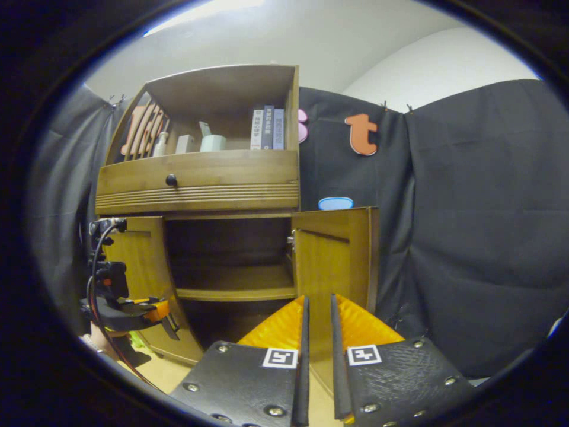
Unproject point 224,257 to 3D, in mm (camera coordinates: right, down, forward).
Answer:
(-62, 49, 184)

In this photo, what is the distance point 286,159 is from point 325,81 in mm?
1100

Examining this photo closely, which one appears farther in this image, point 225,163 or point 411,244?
point 411,244

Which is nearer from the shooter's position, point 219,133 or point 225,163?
point 225,163

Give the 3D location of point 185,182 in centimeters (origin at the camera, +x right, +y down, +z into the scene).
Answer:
(-5.6, -1.9, 9.5)

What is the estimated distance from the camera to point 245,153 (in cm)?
10.2

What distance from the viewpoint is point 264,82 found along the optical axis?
0.15 meters

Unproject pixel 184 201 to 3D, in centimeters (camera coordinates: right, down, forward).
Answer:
(-5.5, -0.7, 9.4)

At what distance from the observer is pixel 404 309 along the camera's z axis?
194mm

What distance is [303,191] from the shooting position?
21.8 cm

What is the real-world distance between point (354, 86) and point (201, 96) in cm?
109.5

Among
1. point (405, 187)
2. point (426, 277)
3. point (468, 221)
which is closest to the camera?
point (468, 221)

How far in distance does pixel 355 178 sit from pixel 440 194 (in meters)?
0.11

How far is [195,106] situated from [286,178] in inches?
7.44

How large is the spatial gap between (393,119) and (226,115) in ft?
0.86

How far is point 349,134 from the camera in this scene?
9.26 inches

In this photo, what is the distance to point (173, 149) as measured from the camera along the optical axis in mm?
198

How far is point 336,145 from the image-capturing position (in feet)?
0.76

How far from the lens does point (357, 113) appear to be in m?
0.25

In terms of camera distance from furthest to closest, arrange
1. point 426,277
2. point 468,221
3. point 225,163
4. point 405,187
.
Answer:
point 405,187, point 426,277, point 468,221, point 225,163

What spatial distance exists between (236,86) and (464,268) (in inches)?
13.05

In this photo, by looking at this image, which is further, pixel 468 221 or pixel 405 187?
pixel 405 187

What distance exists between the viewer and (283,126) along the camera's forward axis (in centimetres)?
16.4
